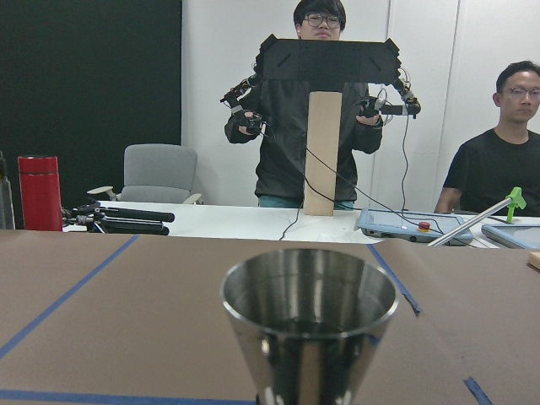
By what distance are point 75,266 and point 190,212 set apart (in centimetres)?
74.8

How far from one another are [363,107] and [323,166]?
0.340m

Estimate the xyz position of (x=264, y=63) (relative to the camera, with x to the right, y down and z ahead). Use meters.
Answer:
(-0.018, -0.428, 1.191)

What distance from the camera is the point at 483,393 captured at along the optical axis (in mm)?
316

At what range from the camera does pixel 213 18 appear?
7.658 feet

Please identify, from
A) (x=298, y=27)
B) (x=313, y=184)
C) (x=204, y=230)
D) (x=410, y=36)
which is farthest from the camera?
(x=410, y=36)

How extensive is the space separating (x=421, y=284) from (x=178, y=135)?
2.046 meters

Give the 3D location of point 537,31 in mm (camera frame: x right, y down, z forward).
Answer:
(1649, -1068, 2399)

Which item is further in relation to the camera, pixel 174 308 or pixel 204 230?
pixel 204 230

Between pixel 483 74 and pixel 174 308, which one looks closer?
pixel 174 308

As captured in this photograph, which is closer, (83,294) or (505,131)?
(83,294)

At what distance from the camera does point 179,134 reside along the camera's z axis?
2.352m

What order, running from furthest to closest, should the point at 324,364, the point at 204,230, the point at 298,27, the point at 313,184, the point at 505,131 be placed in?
1. the point at 505,131
2. the point at 298,27
3. the point at 313,184
4. the point at 204,230
5. the point at 324,364

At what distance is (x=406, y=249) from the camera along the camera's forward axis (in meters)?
0.654

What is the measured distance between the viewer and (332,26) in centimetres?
150.3

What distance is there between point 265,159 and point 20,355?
1.368 m

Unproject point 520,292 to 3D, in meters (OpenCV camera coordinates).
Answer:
(0.324, 0.114, 0.507)

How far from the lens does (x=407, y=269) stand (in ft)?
1.877

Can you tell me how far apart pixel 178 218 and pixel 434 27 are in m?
2.075

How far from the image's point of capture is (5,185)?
0.715 m

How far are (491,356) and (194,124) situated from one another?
2302 millimetres

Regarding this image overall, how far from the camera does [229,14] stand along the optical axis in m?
2.333

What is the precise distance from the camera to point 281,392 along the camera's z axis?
0.188 metres
